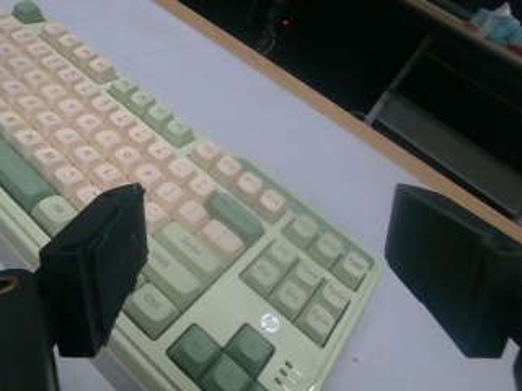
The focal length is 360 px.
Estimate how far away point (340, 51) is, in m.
1.577
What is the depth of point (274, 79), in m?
0.465
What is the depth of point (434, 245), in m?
0.083
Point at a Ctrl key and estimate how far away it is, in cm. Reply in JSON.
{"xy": [152, 311], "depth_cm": 16.3}
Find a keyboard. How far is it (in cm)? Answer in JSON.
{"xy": [39, 126], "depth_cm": 22.0}
